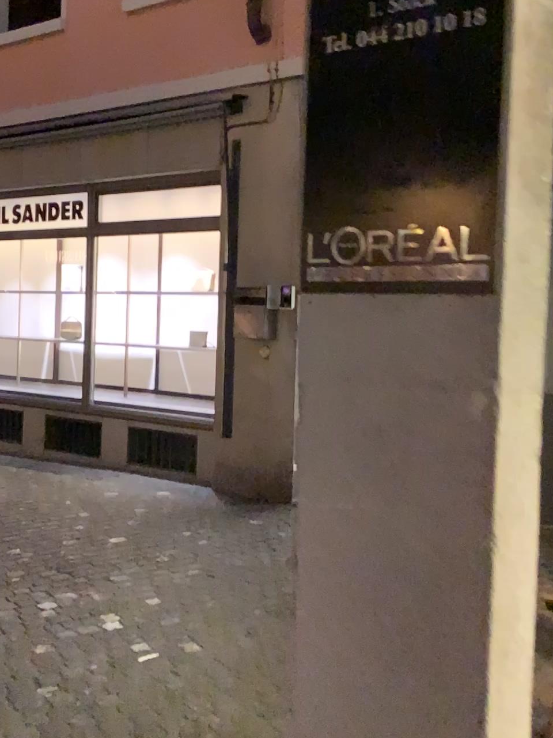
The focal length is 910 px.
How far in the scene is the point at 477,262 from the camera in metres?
1.36

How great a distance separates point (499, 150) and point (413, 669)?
0.80 metres

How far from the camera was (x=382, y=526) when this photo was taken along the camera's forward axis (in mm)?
1467

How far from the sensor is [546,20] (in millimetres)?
1348

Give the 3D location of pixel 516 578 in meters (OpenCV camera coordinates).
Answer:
(0.36, 0.31, 1.41)

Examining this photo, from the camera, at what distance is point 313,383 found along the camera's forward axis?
4.99 ft

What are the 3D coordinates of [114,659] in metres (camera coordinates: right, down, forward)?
(-0.63, 1.14, 3.61)

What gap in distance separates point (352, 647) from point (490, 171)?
2.54ft

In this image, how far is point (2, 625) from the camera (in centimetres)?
397

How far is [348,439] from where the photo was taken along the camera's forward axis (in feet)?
4.91

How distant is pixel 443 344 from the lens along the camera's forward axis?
1.40m

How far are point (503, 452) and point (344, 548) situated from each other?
31 cm

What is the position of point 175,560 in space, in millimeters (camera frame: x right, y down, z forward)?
(-553, 1045, 5029)

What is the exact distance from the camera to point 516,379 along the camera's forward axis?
1340 millimetres

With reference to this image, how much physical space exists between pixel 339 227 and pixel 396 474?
0.40 metres

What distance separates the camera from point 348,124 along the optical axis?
1468 mm
